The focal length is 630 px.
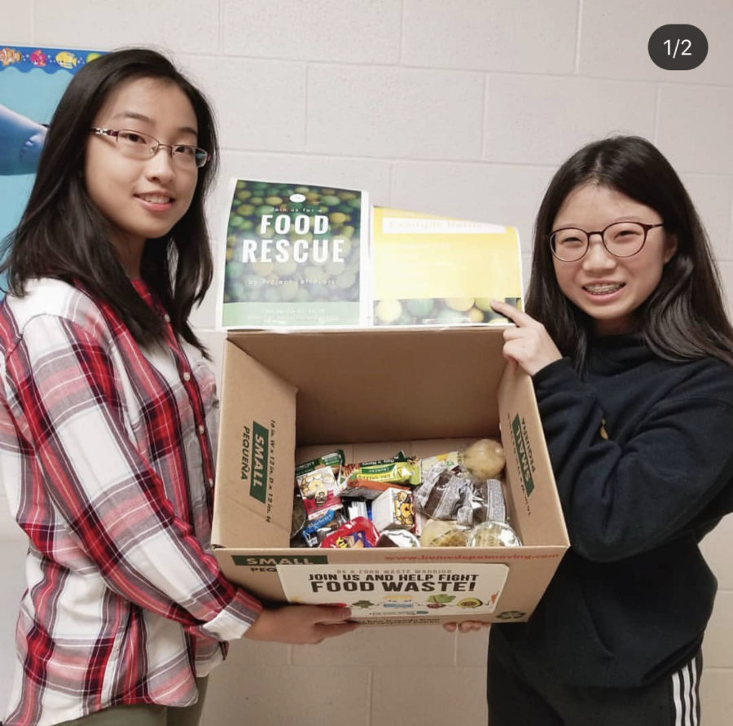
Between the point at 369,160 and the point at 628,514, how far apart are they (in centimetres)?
101

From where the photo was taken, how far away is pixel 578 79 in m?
1.44

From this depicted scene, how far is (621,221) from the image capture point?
2.70 ft

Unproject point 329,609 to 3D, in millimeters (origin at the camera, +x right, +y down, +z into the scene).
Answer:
(-47, 314, 802)

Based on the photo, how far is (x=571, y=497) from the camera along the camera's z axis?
75 centimetres

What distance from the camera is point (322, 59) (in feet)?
4.60

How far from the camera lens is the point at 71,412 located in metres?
0.68

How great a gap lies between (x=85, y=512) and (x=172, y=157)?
0.46 metres

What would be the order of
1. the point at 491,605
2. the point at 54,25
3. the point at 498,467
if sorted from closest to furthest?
1. the point at 491,605
2. the point at 498,467
3. the point at 54,25

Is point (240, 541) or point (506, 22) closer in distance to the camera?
point (240, 541)

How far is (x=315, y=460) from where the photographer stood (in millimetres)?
1064

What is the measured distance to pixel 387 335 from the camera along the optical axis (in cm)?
86

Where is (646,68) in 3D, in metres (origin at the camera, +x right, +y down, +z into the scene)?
(0.65, -0.68, 1.45)

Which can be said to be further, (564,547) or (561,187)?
(561,187)

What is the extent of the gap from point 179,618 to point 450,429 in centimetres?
58

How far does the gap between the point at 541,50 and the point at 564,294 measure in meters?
0.79

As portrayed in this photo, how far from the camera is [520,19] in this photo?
1.41 m

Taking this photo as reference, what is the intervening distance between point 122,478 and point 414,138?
3.47ft

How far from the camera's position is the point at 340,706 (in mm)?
1584

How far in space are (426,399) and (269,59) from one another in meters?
0.88

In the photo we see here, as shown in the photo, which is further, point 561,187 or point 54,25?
point 54,25

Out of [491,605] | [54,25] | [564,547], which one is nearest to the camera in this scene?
[564,547]

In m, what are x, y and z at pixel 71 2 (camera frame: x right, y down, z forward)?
(-0.65, -0.79, 1.37)
